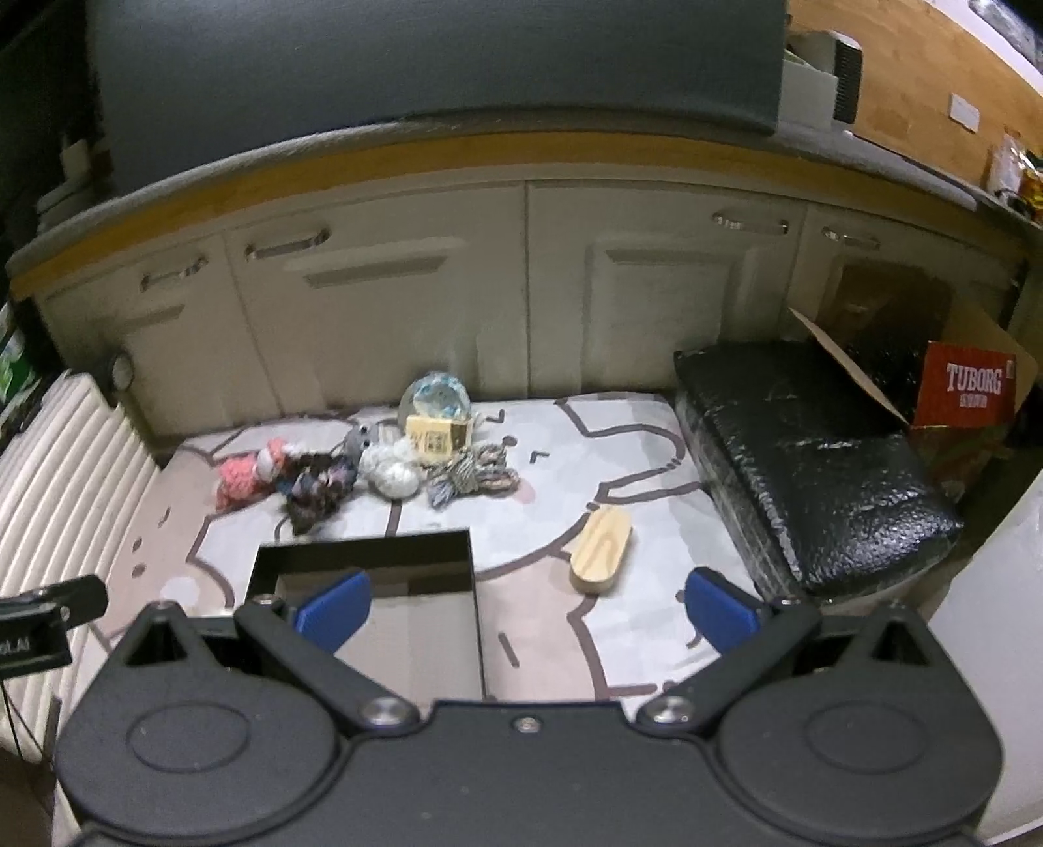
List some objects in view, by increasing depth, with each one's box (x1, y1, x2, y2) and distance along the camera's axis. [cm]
black open box: [248, 530, 486, 713]; 38.9 cm
black wrapped package: [675, 341, 962, 603]; 40.9 cm
wooden block: [571, 506, 632, 594]; 43.1 cm
dark yarn bundle: [276, 428, 368, 535]; 46.6 cm
pink plush toy: [216, 438, 296, 511]; 49.0 cm
white plush toy: [359, 437, 424, 500]; 49.8 cm
gray rope toy: [428, 444, 519, 510]; 50.5 cm
wooden block: [406, 415, 473, 465]; 53.6 cm

